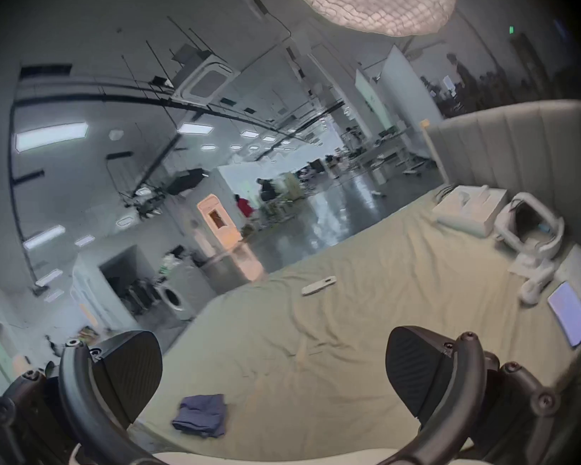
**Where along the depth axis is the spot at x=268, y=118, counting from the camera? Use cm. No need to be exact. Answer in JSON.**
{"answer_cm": 716}

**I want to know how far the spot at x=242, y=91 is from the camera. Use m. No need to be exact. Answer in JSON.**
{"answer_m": 6.12}

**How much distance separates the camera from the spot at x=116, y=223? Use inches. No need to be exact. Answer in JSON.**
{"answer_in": 215}

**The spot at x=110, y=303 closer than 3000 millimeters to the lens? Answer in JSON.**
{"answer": false}

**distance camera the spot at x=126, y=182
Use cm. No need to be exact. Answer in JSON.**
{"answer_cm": 570}

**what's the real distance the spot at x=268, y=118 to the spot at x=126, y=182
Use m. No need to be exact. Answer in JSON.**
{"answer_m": 6.00}

